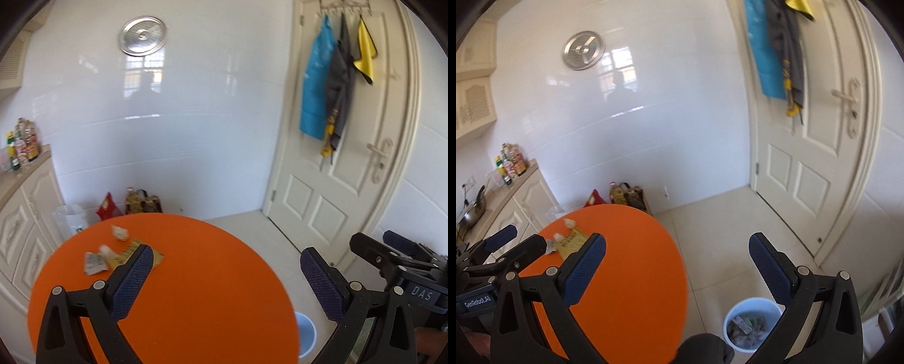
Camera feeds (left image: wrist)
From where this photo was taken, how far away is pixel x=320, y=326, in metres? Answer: Close to 0.697 m.
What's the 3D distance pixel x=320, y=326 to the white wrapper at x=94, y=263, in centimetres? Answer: Somewhere around 121.3 cm.
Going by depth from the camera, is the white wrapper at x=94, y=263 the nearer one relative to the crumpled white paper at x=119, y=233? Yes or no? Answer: Yes
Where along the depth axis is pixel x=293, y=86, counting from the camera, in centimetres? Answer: 123.5 cm.
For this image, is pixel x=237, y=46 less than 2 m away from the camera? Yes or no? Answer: Yes
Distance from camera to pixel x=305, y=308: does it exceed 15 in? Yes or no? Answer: Yes
